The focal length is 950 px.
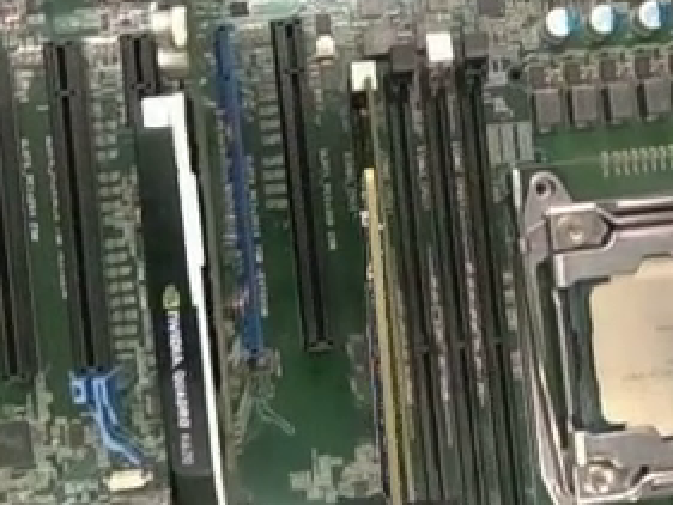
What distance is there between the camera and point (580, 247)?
10.37 inches

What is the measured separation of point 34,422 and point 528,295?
0.140 m

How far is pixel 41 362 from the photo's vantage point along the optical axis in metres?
0.262

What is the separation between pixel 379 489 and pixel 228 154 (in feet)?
0.333

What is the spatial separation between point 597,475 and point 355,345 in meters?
0.076

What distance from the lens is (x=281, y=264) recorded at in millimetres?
263

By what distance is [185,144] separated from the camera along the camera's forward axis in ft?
0.632

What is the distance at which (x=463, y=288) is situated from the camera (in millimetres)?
264

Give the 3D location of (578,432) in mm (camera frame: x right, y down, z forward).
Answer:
(66, 49, 264)

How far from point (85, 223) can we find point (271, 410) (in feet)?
0.237

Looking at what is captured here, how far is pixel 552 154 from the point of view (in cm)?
26.6

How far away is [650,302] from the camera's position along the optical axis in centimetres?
26.2

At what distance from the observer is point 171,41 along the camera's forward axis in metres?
0.199

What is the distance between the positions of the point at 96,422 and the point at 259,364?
0.046 metres

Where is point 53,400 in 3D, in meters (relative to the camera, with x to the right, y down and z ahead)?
(-0.077, 0.040, 0.263)

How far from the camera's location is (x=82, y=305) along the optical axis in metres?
0.254

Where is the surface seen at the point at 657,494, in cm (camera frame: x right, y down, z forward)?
(8.9, 6.7, 26.7)

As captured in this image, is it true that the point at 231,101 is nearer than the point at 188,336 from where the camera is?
No

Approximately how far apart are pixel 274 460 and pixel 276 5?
126mm
